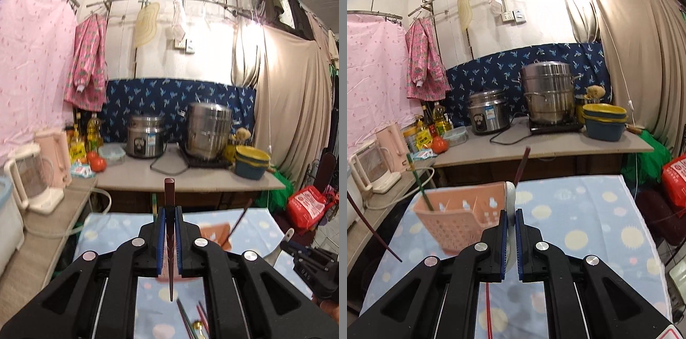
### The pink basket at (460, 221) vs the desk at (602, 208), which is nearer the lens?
the pink basket

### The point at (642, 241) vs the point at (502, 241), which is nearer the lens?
the point at (502, 241)

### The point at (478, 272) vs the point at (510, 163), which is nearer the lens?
the point at (478, 272)

